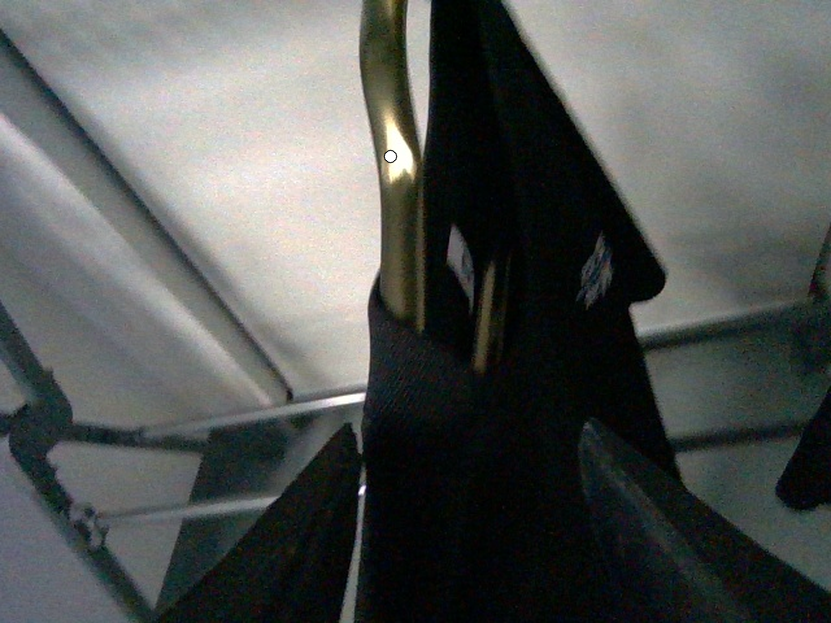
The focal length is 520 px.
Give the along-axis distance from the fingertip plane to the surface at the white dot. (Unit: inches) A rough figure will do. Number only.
1
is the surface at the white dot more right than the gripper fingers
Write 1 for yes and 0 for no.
0
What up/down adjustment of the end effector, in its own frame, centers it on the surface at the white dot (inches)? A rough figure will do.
2 up
